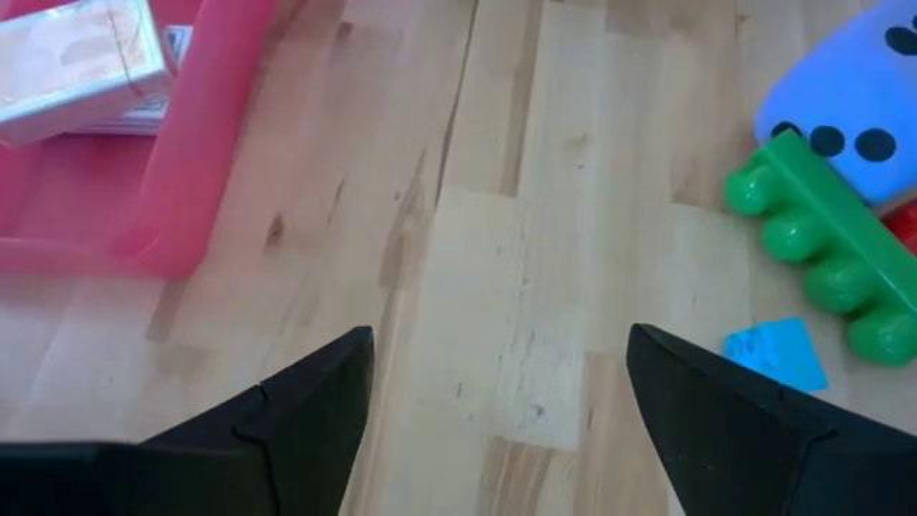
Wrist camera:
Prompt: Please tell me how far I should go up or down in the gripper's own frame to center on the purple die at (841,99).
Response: Shift 5.3 cm up.

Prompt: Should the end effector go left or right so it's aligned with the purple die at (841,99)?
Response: For the purple die at (841,99), it's right.

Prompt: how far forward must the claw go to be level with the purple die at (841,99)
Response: About 13.9 cm along the axis.

